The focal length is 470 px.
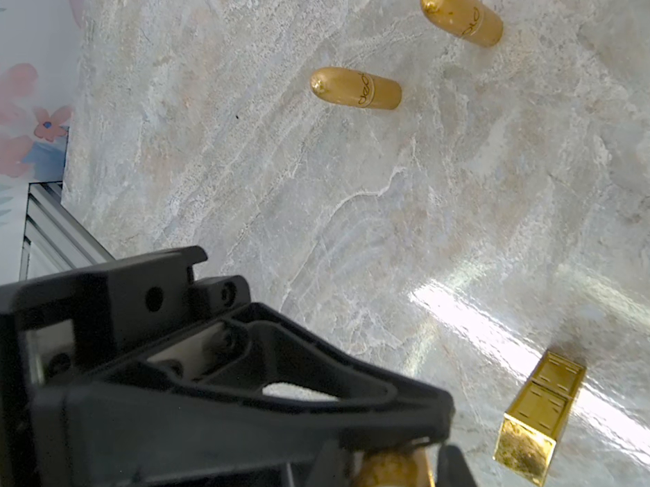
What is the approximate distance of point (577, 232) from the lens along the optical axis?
234mm

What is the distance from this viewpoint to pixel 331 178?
0.337 metres

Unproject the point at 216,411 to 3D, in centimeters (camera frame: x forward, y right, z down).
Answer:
(10.4, -2.1, 3.2)

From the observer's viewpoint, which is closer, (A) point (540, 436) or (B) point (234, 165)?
(A) point (540, 436)

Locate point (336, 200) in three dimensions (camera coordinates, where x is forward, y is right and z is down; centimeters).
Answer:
(33.8, 1.0, -3.0)

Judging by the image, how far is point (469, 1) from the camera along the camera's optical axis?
0.203 meters

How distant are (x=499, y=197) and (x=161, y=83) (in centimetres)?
33.4

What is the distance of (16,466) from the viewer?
121 millimetres

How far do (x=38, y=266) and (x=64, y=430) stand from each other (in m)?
0.616

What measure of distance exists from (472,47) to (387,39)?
5.9 centimetres

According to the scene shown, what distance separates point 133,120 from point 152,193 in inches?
2.80

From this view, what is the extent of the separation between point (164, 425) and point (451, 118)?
224mm

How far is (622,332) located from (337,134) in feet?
0.697

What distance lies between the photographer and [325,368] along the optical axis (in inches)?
5.35

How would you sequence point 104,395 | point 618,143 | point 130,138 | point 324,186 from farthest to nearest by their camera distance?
point 130,138 > point 324,186 > point 618,143 > point 104,395

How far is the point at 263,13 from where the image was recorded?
13.97 inches

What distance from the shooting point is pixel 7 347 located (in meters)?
0.122

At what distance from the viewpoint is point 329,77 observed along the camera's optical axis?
241mm

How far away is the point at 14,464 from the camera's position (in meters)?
0.121

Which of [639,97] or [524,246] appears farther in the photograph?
[524,246]

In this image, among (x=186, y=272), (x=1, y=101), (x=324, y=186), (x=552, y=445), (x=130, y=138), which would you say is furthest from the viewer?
(x=1, y=101)

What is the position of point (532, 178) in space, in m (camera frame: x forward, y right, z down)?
(0.245, 0.116, -0.034)
